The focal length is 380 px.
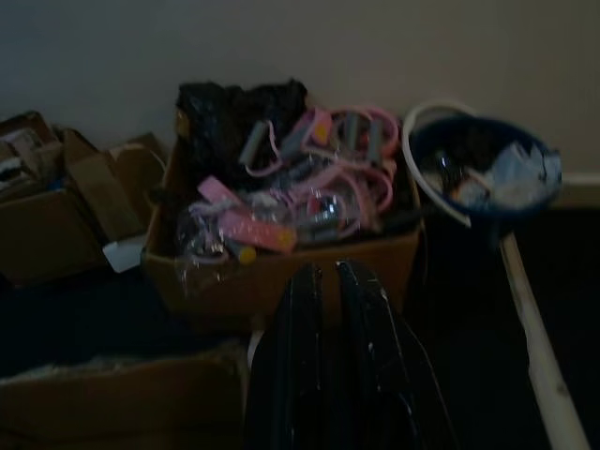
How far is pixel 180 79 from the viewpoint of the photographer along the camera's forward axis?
2.839 ft

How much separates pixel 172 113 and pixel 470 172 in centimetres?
70.7

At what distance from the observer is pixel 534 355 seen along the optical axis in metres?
0.774

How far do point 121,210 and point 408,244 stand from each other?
64.9cm

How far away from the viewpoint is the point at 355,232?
0.651 m

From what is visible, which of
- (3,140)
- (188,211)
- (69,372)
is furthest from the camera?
(3,140)

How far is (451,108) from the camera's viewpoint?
852 millimetres

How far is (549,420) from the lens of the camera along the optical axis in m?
0.708

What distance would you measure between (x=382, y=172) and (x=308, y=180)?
142mm

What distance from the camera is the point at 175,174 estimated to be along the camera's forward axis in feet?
2.577

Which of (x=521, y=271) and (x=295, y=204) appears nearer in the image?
(x=295, y=204)

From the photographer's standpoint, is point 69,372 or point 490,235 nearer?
point 69,372

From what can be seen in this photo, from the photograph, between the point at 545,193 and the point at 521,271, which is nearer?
the point at 545,193

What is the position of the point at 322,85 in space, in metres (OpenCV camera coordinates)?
(0.041, -0.311, 0.853)

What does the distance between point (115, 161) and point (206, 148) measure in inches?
9.11

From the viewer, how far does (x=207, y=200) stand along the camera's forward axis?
2.253 ft

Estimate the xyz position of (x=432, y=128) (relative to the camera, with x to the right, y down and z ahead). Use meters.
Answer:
(0.278, -0.207, 0.820)

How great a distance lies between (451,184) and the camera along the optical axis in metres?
0.807

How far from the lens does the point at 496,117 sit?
87.0 cm

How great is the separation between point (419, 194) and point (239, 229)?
1.166ft

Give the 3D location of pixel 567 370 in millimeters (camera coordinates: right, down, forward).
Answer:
(523, 289, 753)

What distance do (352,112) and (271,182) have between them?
21.2 cm

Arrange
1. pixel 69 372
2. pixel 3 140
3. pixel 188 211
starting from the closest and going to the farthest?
1. pixel 69 372
2. pixel 188 211
3. pixel 3 140
